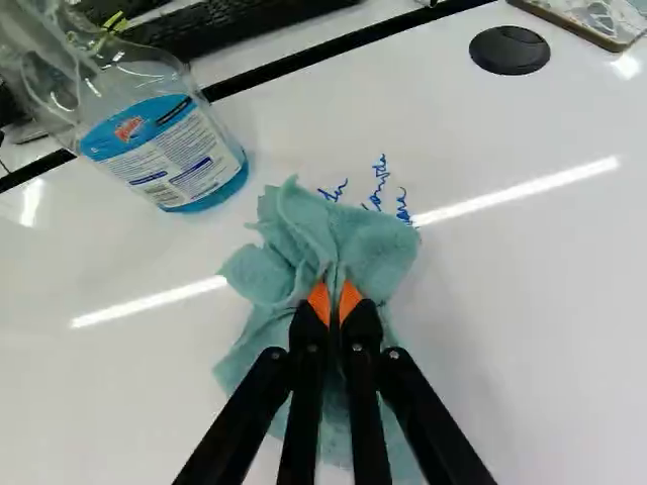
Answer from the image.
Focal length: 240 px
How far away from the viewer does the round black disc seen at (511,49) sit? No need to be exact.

28 cm.

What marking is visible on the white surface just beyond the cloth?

Blue handwriting

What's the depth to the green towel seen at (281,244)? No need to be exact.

17 cm.

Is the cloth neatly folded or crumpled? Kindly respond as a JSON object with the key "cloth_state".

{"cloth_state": "crumpled"}

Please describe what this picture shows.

A black gripper with orange tips holds a teal cloth against a glossy white surface bearing blue handwriting, with a clear bottle of blue liquid, a black disc and other items nearby.

